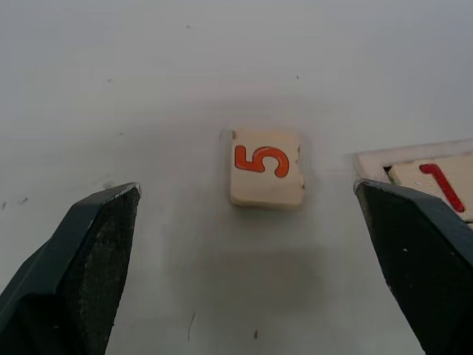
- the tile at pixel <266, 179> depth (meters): 0.12
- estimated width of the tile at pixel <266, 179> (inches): 1
